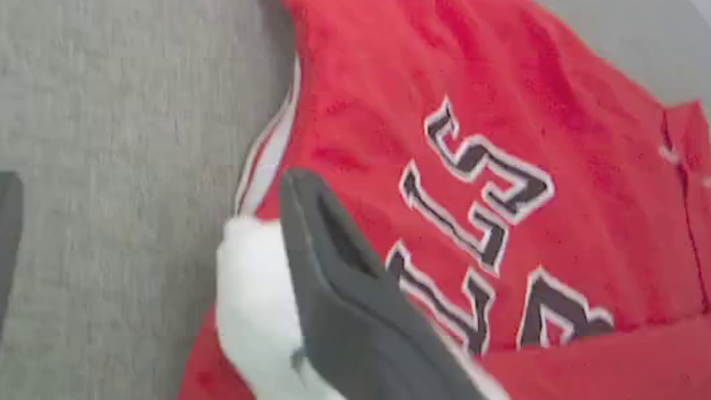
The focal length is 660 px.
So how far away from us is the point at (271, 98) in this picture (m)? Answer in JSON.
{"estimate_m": 0.213}
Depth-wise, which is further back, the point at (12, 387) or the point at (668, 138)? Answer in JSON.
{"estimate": "point at (668, 138)"}
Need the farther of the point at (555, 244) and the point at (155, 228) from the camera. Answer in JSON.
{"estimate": "point at (555, 244)"}
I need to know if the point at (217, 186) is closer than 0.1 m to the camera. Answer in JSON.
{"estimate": false}
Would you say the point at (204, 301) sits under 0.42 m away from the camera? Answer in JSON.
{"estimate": true}
